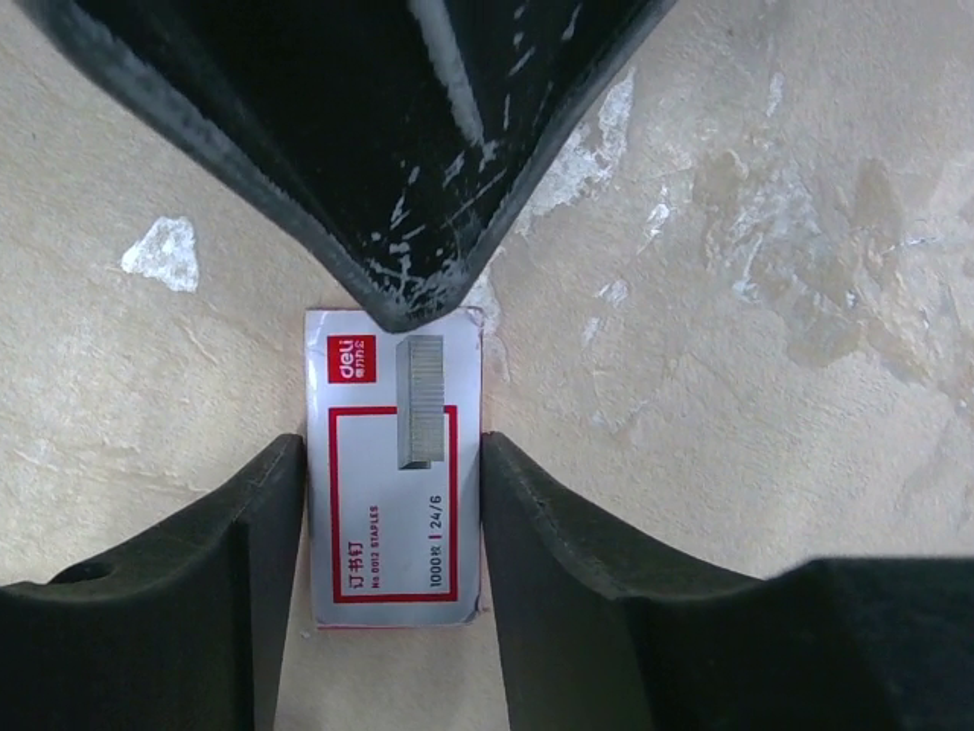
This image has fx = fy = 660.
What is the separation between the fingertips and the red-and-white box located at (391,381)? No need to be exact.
About 0.02 meters straight-line.
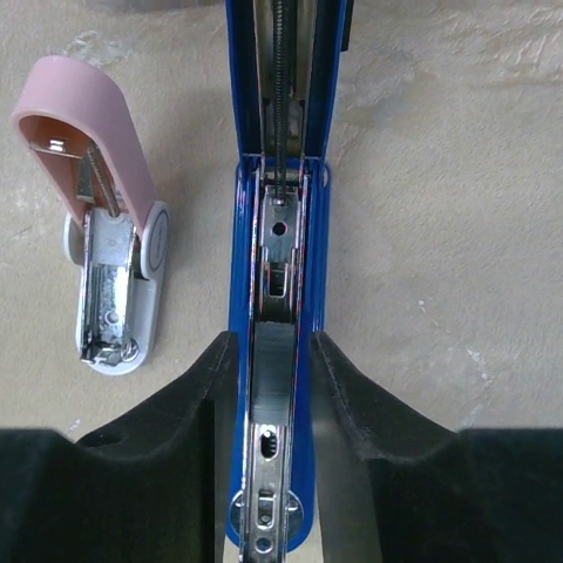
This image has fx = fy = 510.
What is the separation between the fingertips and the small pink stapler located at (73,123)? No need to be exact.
About 0.08 meters straight-line.
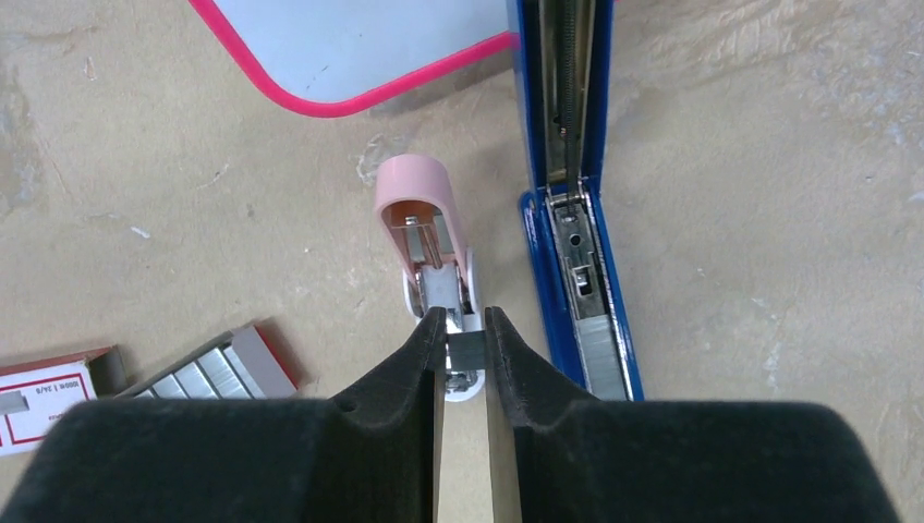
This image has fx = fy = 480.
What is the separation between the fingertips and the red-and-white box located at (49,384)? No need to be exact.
About 0.20 meters straight-line.
